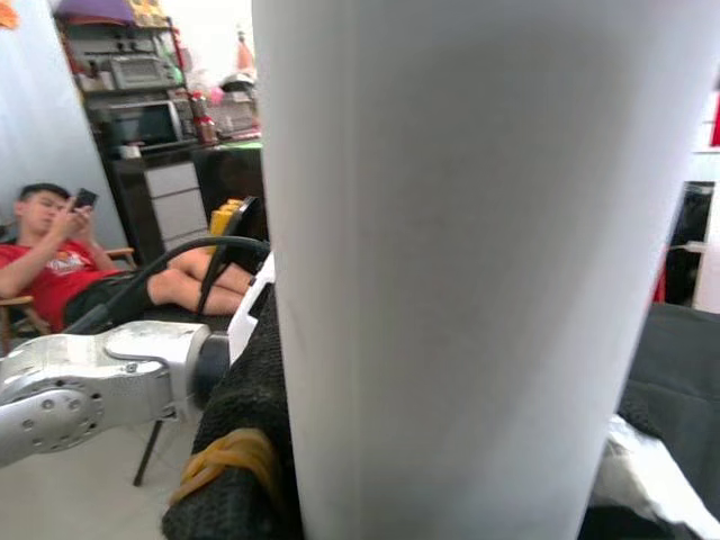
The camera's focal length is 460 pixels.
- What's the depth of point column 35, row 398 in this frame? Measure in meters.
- roughly 0.229 m
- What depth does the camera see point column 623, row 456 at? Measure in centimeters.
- roughly 6.5 cm
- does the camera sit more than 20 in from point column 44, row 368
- no
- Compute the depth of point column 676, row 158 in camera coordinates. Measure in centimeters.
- roughly 4.6 cm
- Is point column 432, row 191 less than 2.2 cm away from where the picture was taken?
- no
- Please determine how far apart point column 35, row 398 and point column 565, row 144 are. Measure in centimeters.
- roughly 27.5 cm
